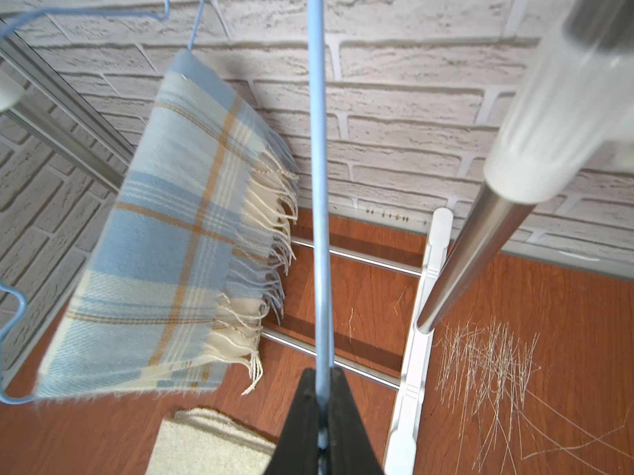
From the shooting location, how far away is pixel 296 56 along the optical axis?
0.32m

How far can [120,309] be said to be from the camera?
0.24 m

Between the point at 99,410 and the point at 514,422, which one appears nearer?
the point at 514,422

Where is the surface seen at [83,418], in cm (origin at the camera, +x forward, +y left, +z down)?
(48.6, 40.8, 29.7)

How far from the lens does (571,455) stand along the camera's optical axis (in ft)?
1.05

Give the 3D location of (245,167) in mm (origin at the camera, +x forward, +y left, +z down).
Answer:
(382, 102, -94)

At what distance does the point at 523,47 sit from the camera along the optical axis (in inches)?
9.20

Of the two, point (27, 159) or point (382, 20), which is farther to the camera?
point (27, 159)

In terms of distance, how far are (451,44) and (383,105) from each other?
95 millimetres

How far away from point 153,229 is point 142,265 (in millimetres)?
34

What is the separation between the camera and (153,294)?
260mm

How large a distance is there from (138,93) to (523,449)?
775 mm

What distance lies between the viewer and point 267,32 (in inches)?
12.08

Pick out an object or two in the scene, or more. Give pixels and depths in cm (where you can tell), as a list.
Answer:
- plaid scarf (164, 254): 27.4 cm
- hanger (319, 206)

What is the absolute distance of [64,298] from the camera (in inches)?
24.84

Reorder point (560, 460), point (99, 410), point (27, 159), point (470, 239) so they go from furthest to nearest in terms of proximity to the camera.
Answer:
point (27, 159) > point (99, 410) > point (560, 460) > point (470, 239)

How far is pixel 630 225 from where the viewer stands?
1.141 feet

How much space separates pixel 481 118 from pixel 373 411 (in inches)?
15.37
